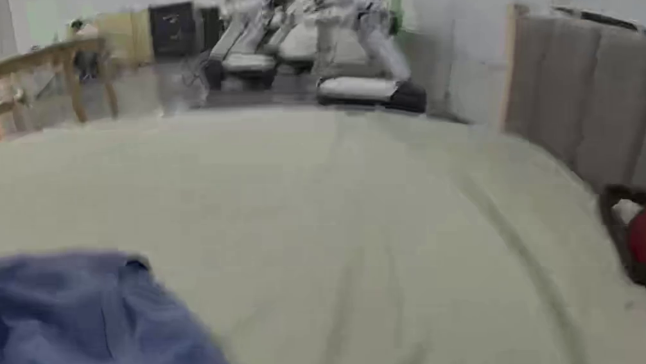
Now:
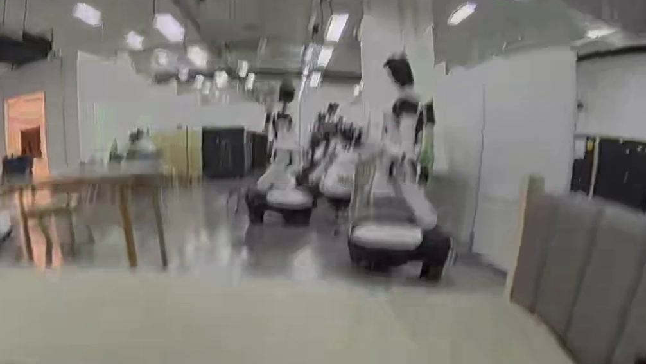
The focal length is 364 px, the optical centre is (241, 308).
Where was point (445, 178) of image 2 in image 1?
[417, 36]
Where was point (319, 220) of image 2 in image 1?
[282, 86]
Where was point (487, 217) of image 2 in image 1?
[462, 75]
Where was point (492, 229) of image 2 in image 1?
[469, 87]
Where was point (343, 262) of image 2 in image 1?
hidden
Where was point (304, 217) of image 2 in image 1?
[266, 82]
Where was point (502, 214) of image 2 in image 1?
[479, 72]
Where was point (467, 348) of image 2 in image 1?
[473, 158]
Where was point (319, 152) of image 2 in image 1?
[277, 17]
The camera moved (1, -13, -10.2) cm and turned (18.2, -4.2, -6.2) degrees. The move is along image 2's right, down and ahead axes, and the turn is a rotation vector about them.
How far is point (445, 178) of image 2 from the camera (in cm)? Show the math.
Match in image 1: (417, 36)
Lens distortion: too large to triangulate
Estimated depth ~ 305.7 cm
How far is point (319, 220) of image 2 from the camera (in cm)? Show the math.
Match in image 1: (282, 86)
Lens distortion: too large to triangulate
Estimated depth ~ 402.9 cm
